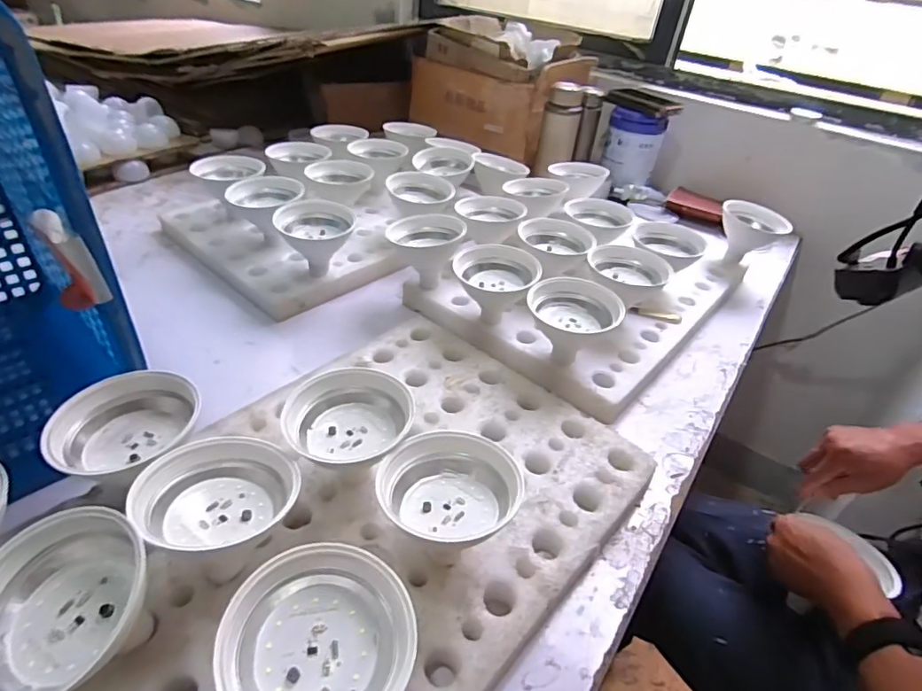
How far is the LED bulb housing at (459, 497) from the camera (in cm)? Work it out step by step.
Edges: (400, 531), (501, 446)
Physical span ~ 11.4 cm
Span in pixels = sqrt((501 - 400)**2 + (531 - 446)**2) = 132 px
Focal length ~ 520 px
Distance = focal length * physical span / span in pixels = 520 * 11.4 / 132 = 44.9 cm
